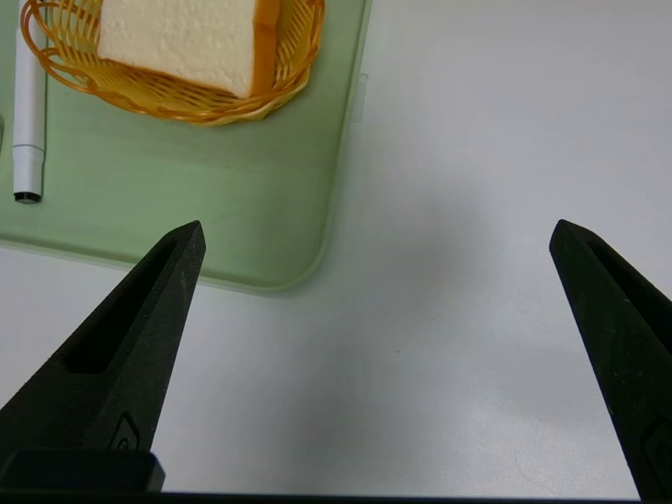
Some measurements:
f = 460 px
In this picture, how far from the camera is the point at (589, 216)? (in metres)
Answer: About 0.238 m.
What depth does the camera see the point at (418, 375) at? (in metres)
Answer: About 0.244 m.
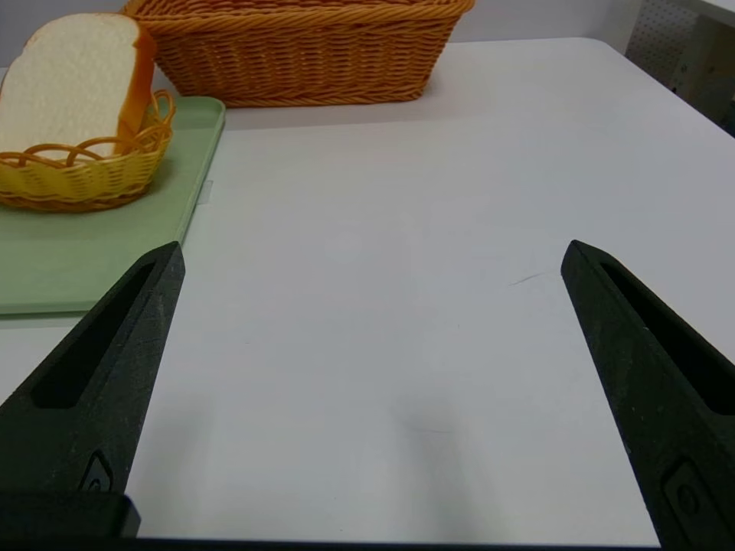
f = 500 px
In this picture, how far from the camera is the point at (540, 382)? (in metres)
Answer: About 0.225 m.
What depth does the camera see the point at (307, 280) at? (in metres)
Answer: About 0.276 m.
